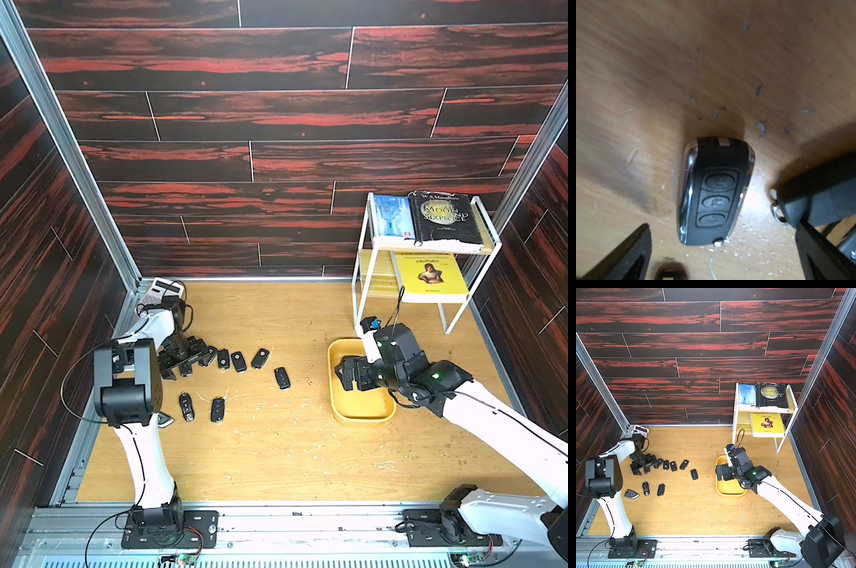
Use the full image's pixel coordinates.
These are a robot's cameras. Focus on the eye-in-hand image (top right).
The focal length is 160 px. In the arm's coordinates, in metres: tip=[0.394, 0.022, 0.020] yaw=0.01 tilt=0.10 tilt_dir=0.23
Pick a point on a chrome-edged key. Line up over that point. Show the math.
Chrome-edged key: pixel (715, 191)
Going straight down, the gripper lands at: (721, 230)
Error right in the image ≈ -0.003 m
Error up in the image ≈ 0.035 m
Image right, in the arm's axes = (cos(yaw), sin(yaw)) = (cos(0.01), sin(0.01)) = (1.000, 0.010)
Image up, in the arm's axes = (-sin(yaw), cos(yaw)) = (-0.010, 1.000)
Move = error right × image right + error up × image up = -0.003 × (1.000, 0.010) + 0.035 × (-0.010, 1.000) = (-0.003, 0.035) m
Target = tip + move = (0.394, 0.022) + (-0.003, 0.035) = (0.391, 0.057) m
Length of the move = √((-0.003)² + 0.035²) = 0.035 m
Already lined up (within 0.02 m)? 0.035 ≥ 0.02, so no
